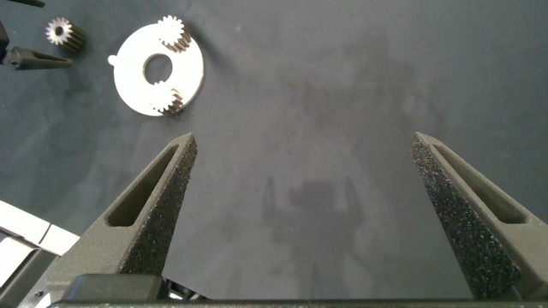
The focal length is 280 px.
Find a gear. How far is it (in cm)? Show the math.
Pixel: (65, 35)
Edges: (60, 46), (71, 23)
Span in pixels = sqrt((71 - 60)^2 + (46 - 23)^2) = 25 px
Actual span: about 3.8 cm
Depth = focal length * actual span / span in pixels = 280 * 3.8 / 25 = 42.6 cm
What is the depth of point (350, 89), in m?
0.378
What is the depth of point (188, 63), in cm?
40.1
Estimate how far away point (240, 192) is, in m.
0.389
